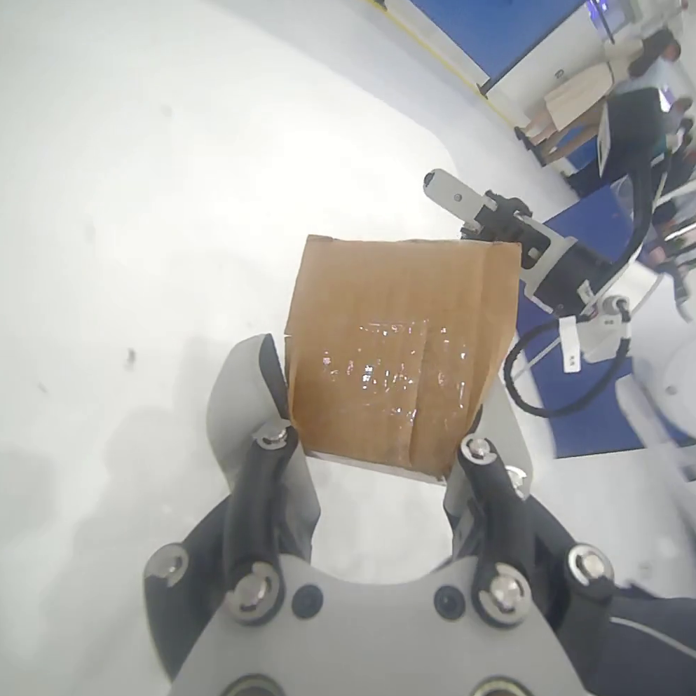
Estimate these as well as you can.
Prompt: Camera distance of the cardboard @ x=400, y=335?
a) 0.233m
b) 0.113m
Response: b)

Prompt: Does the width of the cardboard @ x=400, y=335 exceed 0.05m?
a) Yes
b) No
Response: a)

